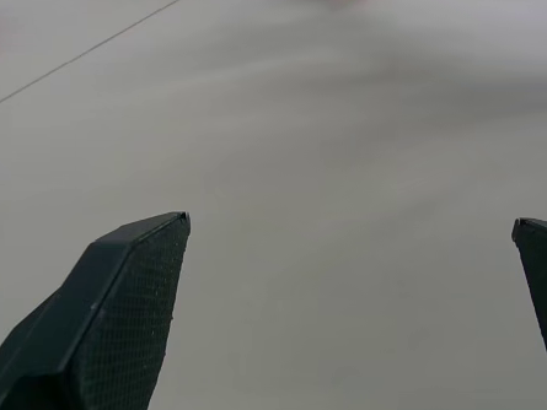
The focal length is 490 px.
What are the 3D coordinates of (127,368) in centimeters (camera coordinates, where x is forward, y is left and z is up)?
(7.2, 2.1, -2.4)

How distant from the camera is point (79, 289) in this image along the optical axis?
0.069 meters

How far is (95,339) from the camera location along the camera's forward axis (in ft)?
0.210

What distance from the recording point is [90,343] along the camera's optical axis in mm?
63

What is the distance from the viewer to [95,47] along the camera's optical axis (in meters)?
0.430

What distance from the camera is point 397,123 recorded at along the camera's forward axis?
284 millimetres

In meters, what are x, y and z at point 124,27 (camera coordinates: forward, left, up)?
(0.457, 0.136, 0.164)

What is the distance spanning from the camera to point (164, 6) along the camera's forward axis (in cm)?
49.4

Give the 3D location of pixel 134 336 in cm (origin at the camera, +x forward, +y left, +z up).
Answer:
(7.5, 2.1, -2.0)

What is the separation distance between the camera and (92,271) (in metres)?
0.072

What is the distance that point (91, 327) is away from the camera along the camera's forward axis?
2.50 inches

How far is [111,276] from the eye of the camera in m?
0.070
